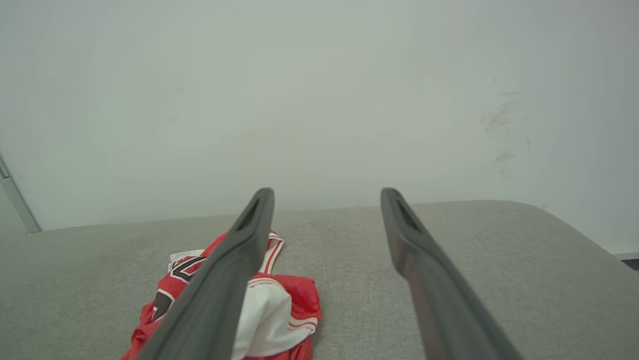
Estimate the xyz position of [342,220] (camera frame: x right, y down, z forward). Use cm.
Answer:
(3.9, 6.9, 46.2)

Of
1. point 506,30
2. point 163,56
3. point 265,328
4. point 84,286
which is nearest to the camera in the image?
point 265,328

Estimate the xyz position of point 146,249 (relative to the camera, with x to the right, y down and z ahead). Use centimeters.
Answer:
(-28.2, 11.3, 43.0)

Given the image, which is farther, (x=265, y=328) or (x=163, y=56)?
(x=163, y=56)

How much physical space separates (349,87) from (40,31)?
30.59 inches

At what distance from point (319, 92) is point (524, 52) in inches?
17.75

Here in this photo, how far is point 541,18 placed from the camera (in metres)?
0.523

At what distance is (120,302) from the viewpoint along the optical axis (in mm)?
318

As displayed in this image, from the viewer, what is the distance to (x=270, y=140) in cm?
67.0

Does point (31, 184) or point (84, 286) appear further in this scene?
point (31, 184)

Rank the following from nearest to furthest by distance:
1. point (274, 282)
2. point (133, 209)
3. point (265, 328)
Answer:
point (265, 328) → point (274, 282) → point (133, 209)

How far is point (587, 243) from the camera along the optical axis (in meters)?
0.346

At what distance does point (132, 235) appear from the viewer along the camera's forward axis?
49.5 centimetres

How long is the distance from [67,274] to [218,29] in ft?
1.785

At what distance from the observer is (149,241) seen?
0.457 m

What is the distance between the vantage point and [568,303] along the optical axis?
25.7cm

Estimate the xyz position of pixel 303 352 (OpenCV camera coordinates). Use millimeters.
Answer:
(-14, 148, 226)

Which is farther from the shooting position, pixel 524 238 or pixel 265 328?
pixel 524 238

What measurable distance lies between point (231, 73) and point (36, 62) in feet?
1.741

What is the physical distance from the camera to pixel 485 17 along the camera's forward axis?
1.753 ft

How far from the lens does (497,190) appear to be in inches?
26.16

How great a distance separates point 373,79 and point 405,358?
1.757 feet

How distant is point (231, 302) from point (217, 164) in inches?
27.02
